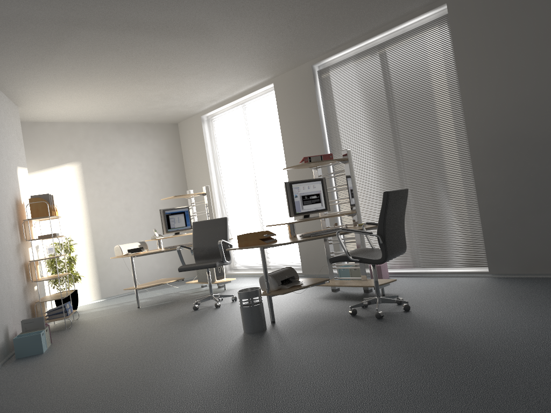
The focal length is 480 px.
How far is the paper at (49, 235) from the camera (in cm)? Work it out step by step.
Opposite edges: (37, 237), (60, 234)
True size ≈ 28.6 cm
Apparent size = √((60 − 37)² + (237 − 234)²) = 23 px
Depth = focal length × true size ÷ apparent size = 480 × 28.6 ÷ 23 = 596.9 cm
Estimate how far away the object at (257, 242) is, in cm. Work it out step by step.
Opposite edges: (238, 243), (277, 241)
True size ≈ 37.2 cm
Apparent size = √((277 − 238)² + (243 − 241)²) = 39 px
Depth = focal length × true size ÷ apparent size = 480 × 37.2 ÷ 39 = 457.8 cm
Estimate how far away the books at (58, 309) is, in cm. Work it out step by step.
Opposite edges: (46, 315), (72, 304)
True size ≈ 35.4 cm
Apparent size = √((72 − 46)² + (315 − 304)²) = 28 px
Depth = focal length × true size ÷ apparent size = 480 × 35.4 ÷ 28 = 606.9 cm
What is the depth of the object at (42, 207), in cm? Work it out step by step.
Opposite edges: (29, 207), (54, 204)
True size ≈ 30.8 cm
Apparent size = √((54 − 29)² + (207 − 204)²) = 25 px
Depth = focal length × true size ÷ apparent size = 480 × 30.8 ÷ 25 = 591.4 cm
